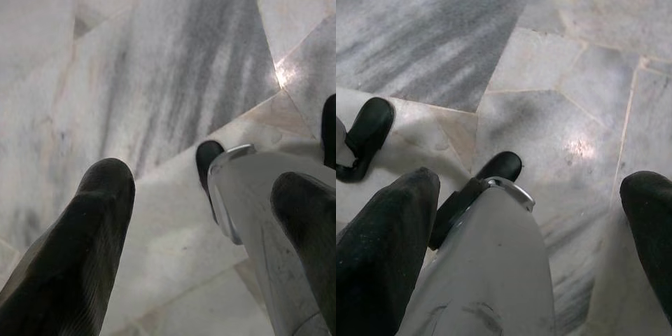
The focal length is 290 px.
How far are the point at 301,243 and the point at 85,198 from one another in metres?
0.065

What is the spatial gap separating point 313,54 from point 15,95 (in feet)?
2.153

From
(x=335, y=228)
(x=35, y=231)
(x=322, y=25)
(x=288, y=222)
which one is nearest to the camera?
(x=335, y=228)

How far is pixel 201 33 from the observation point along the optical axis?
59.6 centimetres

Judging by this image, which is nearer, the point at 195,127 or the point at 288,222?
the point at 288,222

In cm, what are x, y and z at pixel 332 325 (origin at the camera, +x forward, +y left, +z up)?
(6.8, -4.2, -4.0)

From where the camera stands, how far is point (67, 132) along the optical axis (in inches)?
25.77

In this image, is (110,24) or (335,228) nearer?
(335,228)

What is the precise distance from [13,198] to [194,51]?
0.531 metres

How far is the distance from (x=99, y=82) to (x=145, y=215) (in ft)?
1.024

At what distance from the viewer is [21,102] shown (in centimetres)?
65.5

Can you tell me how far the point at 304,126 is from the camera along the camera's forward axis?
0.600 meters

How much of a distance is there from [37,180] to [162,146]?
30.1 cm

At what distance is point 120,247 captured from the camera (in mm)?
88

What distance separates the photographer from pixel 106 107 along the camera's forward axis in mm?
638

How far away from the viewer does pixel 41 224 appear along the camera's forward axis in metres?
0.690

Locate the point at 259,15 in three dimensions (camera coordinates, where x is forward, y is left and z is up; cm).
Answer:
(58.0, -19.3, 32.0)

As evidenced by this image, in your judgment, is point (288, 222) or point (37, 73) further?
point (37, 73)

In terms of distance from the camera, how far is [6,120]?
0.664 m

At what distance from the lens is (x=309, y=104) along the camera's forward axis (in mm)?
593

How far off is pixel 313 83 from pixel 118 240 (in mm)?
634

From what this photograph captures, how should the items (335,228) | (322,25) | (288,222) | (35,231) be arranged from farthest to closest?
(35,231) → (322,25) → (288,222) → (335,228)

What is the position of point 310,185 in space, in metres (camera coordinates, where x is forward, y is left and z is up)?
(0.086, -0.045, -0.005)
